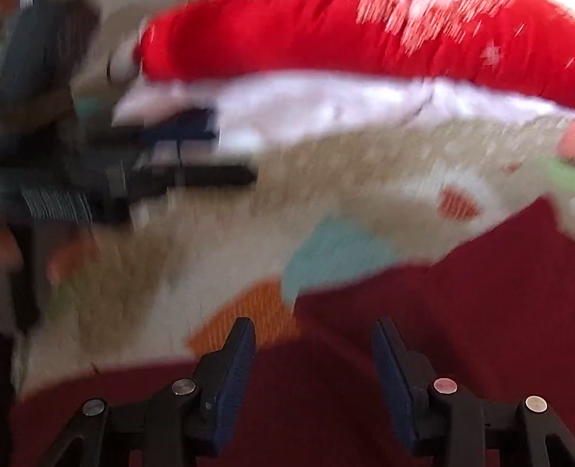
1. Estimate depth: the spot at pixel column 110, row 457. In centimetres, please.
5.4
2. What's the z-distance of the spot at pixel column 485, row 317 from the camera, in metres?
0.154
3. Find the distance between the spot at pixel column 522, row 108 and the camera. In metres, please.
0.384
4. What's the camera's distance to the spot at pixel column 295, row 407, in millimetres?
144
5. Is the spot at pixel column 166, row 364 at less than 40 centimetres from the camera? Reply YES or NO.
YES
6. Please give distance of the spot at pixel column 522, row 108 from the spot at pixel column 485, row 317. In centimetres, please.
44.1
